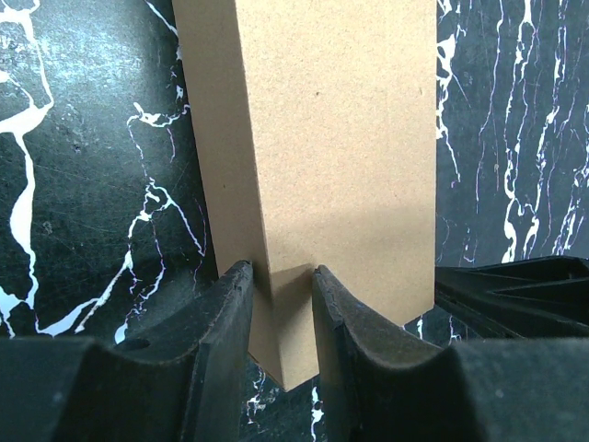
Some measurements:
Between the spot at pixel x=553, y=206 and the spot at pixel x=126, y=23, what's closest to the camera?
The spot at pixel x=126, y=23
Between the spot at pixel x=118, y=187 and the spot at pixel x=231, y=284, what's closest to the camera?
The spot at pixel x=231, y=284
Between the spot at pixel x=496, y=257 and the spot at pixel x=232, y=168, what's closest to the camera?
The spot at pixel x=232, y=168
